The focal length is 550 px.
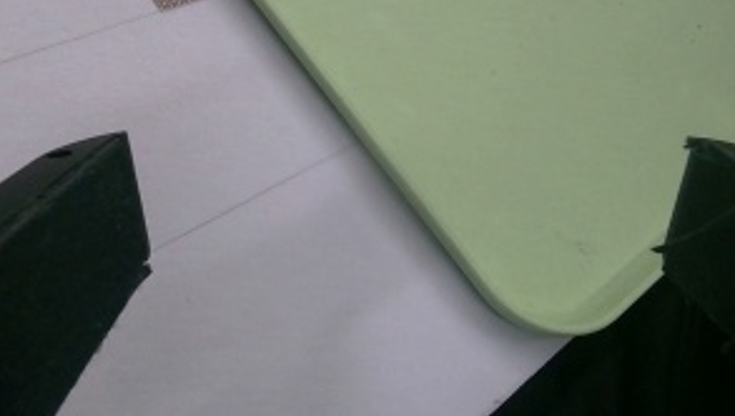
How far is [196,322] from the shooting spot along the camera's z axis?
17.0 centimetres

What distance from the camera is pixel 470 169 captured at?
0.716ft

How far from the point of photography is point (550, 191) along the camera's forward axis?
0.731 feet

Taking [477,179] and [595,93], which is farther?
[595,93]

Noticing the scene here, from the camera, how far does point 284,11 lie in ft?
0.763

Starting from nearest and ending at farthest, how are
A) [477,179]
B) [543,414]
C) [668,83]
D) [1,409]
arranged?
[1,409]
[543,414]
[477,179]
[668,83]

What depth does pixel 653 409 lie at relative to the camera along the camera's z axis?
206 mm

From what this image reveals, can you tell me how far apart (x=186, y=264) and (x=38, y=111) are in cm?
7.7

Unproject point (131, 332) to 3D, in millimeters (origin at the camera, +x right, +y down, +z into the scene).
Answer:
(-71, 38, 164)

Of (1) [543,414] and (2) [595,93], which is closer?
(1) [543,414]

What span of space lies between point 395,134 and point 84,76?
0.388 ft

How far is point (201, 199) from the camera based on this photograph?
0.189 metres

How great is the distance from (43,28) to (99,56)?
0.92 inches

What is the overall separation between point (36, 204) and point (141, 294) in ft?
0.364

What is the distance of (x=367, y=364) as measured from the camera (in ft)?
0.579

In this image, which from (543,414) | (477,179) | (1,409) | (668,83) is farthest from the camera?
(668,83)

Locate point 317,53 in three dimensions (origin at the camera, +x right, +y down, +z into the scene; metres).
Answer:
(-0.021, -0.064, 0.226)

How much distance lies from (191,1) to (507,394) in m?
0.197

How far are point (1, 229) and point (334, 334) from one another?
12.7 cm

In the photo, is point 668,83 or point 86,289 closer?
point 86,289

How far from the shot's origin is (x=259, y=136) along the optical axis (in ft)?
0.675

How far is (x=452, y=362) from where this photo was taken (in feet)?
0.603

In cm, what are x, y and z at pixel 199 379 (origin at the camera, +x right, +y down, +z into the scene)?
(-5.0, 5.1, 16.3)
